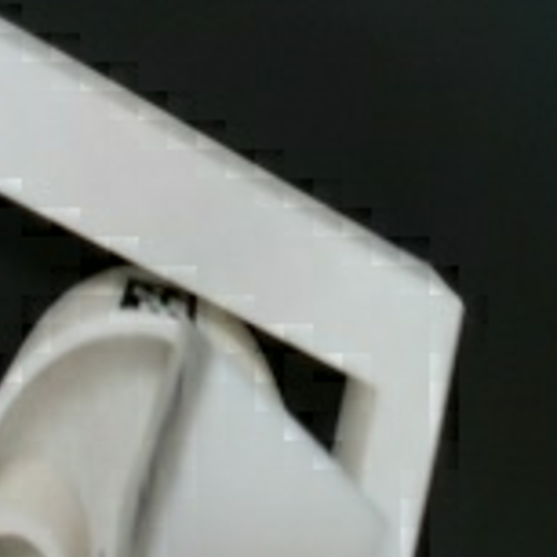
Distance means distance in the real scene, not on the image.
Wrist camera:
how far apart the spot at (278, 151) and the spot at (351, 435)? Approx. 5 centimetres.
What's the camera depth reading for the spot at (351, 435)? Approx. 17 centimetres.
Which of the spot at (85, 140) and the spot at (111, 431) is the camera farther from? The spot at (111, 431).
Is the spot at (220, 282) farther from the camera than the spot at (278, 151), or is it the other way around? The spot at (278, 151).
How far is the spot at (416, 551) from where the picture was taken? Approx. 20 centimetres.
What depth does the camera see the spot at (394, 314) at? Approx. 16 centimetres.
